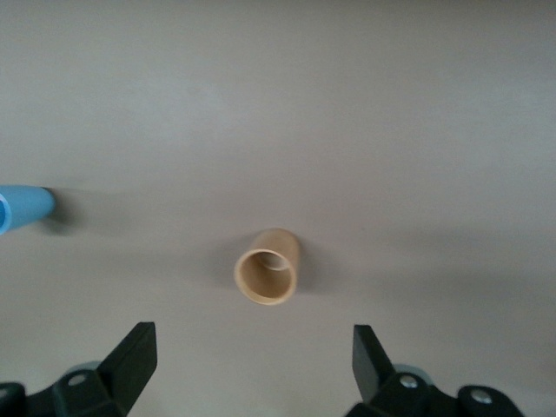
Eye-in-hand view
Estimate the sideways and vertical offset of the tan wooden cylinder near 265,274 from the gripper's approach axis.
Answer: 0.010 metres left; 0.089 metres down
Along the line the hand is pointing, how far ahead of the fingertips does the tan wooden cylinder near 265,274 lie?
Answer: 0.376 metres
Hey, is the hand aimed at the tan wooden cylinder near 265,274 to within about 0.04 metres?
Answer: No
